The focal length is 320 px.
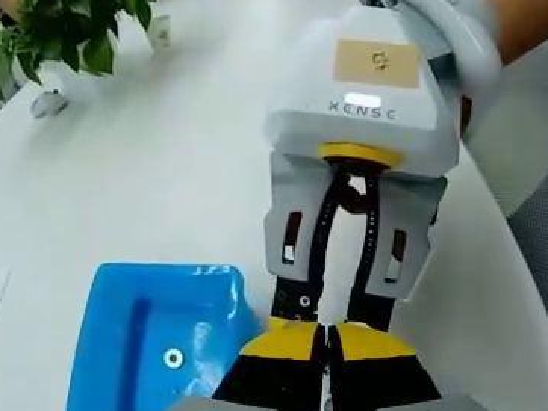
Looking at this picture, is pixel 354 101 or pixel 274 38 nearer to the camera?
pixel 354 101

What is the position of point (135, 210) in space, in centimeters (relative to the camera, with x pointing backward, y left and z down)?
(-33.2, 15.5, 0.8)

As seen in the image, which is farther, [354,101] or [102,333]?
[102,333]

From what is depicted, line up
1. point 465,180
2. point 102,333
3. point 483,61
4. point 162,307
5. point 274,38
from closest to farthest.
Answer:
point 483,61
point 102,333
point 162,307
point 465,180
point 274,38

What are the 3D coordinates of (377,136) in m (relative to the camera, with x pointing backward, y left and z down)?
(-0.087, -0.029, -0.020)

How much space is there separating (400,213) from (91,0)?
499 mm

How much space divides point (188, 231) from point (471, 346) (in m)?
0.265

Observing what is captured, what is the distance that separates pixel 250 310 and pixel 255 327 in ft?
0.044

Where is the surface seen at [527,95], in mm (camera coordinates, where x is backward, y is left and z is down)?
(-260, -281, -121)

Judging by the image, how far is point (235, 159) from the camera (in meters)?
0.363

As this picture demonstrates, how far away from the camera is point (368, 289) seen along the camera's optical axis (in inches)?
5.78

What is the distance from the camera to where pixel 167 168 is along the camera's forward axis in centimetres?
37.2

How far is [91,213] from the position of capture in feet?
1.116

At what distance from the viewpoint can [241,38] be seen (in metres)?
0.645

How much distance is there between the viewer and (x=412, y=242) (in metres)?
0.141

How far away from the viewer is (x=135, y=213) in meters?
0.330

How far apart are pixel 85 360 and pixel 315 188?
0.199 metres

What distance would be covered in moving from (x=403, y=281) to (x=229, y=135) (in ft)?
1.012

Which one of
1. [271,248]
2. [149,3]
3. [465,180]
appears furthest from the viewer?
[149,3]

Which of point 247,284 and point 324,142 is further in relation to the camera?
point 247,284

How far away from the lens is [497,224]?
248 mm

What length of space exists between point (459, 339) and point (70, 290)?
1.161ft

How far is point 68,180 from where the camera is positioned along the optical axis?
0.393 m
